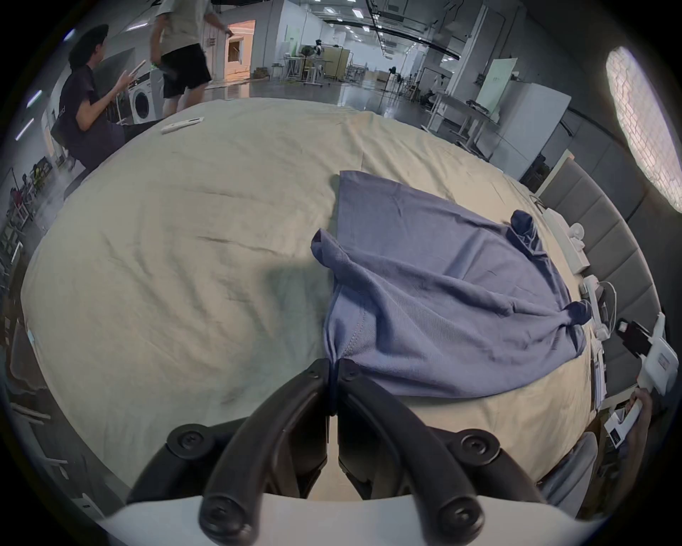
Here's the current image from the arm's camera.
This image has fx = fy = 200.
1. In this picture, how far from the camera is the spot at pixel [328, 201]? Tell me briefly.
It's 278mm away.
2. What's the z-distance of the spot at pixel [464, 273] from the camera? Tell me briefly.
The depth is 247mm.
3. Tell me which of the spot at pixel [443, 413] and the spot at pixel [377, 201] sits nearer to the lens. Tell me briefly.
The spot at pixel [443, 413] is nearer the lens.
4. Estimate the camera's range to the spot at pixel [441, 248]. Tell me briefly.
About 268mm.
